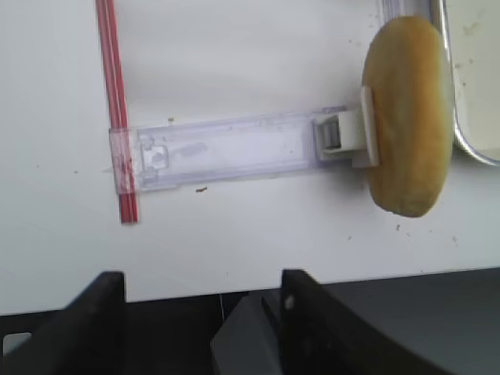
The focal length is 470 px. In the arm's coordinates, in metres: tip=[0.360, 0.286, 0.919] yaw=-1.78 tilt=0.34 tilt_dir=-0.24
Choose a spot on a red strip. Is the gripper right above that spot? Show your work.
Red strip: at (128, 203)
Spot straight below the gripper: (197, 234)
Offset right in the picture ≈ -0.042 m
Offset up in the picture ≈ 0.019 m
Picture right, in the arm's axes = (cos(yaw), sin(yaw)) = (cos(-1.78), sin(-1.78)) = (-0.208, -0.978)
Picture up, in the arm's axes = (-sin(yaw), cos(yaw)) = (0.978, -0.208)
Move = offset right · picture right + offset up · picture up = -0.042 · (-0.208, -0.978) + 0.019 · (0.978, -0.208) = (0.027, 0.037) m
Goal = tip + move = (0.360, 0.286) + (0.027, 0.037) = (0.387, 0.323) m
Length of the move = √(0.027² + 0.037²) = 0.046 m
Lined up (within 0.02 m)? 0.046 ≥ 0.02, so no
